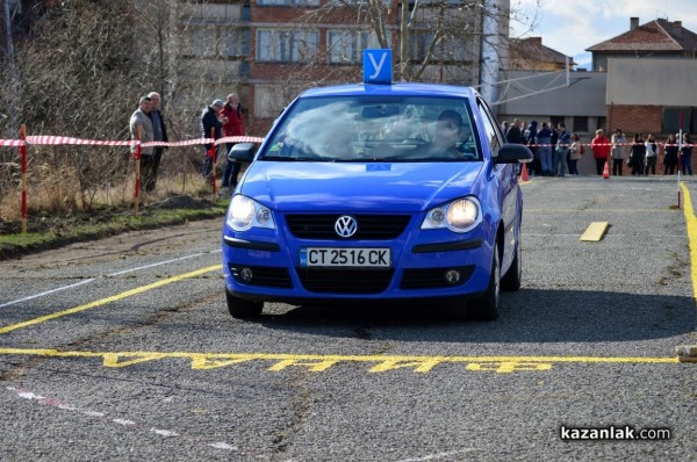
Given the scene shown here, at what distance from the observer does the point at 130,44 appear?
44625 millimetres

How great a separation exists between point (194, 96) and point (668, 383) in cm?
4828

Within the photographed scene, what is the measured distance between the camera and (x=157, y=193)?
80.0 ft

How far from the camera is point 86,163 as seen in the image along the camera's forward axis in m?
23.1

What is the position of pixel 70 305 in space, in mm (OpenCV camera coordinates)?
(-2016, 543, 10672)

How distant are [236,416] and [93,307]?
428 cm

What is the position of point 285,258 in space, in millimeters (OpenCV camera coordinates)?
(-404, 174, 9398)

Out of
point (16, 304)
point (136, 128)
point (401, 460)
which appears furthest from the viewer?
point (136, 128)

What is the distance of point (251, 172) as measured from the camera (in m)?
10.2

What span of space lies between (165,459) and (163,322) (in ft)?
13.3

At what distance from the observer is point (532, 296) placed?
36.6ft

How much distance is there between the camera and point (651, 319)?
970 cm

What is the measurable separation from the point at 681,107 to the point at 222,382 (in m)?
72.7

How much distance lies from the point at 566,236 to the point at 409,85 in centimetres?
604

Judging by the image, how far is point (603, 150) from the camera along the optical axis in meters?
48.3

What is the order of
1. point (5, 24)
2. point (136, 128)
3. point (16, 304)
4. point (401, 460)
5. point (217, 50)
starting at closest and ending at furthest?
point (401, 460)
point (16, 304)
point (136, 128)
point (5, 24)
point (217, 50)

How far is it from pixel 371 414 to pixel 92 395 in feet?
4.69

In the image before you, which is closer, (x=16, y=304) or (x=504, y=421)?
(x=504, y=421)

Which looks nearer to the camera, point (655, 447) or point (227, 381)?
point (655, 447)

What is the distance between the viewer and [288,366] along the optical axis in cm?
787

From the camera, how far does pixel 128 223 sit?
19812 mm

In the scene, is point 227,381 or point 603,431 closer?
point 603,431

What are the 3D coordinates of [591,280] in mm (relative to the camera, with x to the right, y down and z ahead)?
(2010, 408, 12164)
